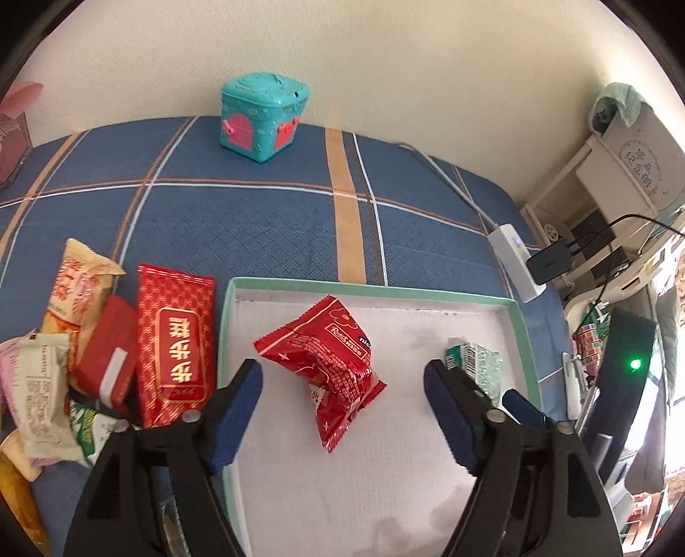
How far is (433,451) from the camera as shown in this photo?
0.180 metres

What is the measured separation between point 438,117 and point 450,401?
1.387 feet

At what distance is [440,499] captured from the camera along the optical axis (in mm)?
162

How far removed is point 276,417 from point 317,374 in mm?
48

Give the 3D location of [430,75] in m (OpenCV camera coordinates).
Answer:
(0.128, -0.315, 0.264)

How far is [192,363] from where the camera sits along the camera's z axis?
0.471ft

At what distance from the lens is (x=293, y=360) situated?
144mm

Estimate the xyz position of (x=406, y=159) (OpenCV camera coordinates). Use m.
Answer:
(0.099, -0.207, 0.358)

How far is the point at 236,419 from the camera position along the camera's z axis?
7.9 cm

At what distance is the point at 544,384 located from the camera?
262mm

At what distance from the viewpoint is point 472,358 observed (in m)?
0.200

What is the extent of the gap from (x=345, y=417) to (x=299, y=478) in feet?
0.197

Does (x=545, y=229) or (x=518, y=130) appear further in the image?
(x=545, y=229)

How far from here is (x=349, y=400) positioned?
143 millimetres

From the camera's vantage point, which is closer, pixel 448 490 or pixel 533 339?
pixel 448 490

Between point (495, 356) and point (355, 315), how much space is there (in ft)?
0.456

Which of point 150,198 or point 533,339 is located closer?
point 150,198
